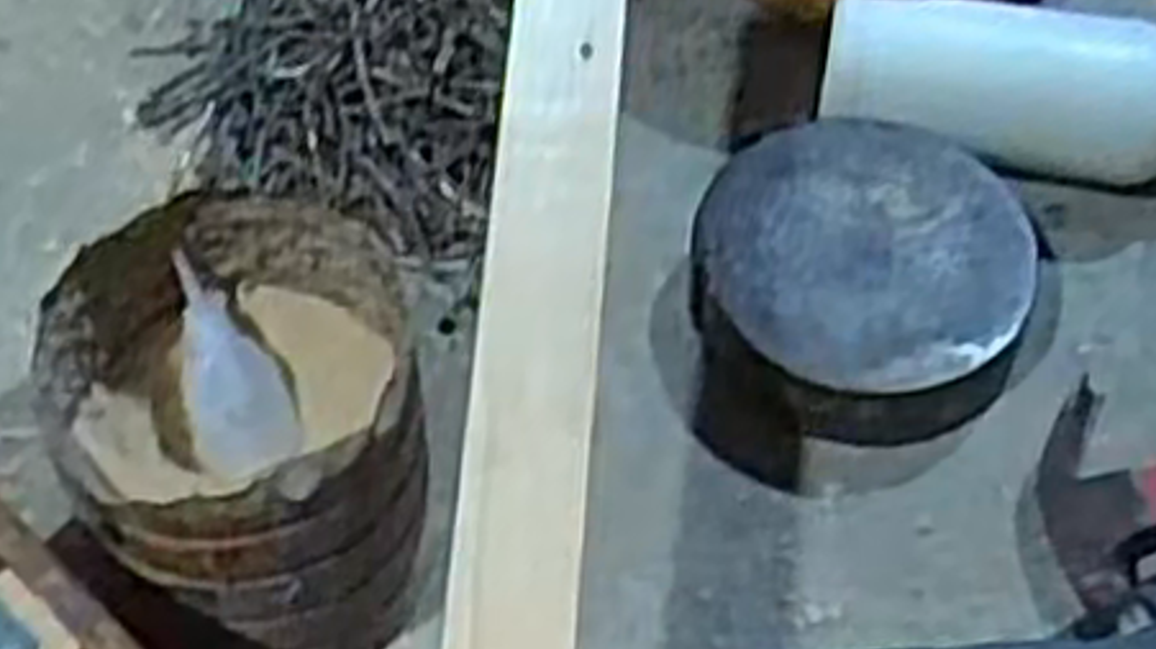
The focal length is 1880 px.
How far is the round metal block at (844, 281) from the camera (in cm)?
75.8
